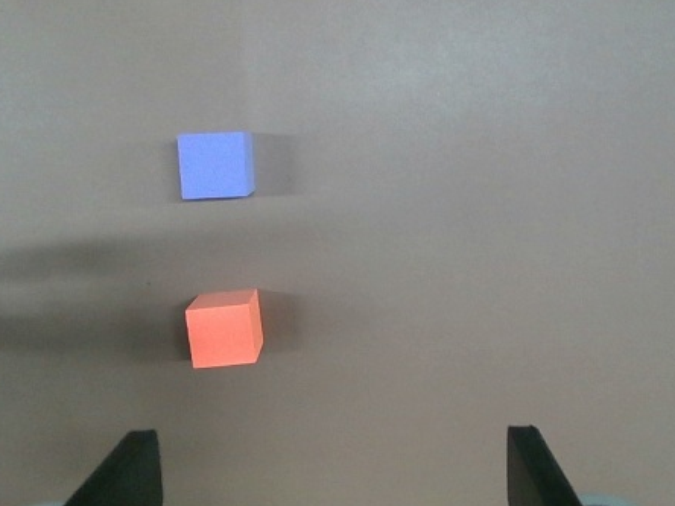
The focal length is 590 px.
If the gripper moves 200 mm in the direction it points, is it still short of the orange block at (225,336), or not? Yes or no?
Yes
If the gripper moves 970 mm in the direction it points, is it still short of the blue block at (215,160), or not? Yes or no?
No
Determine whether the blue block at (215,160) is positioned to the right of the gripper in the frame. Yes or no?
No
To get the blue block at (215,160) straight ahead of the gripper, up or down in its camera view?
Up
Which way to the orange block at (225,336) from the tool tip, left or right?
Left
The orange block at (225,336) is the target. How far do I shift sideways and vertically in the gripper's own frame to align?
130 mm to the left / 97 mm down
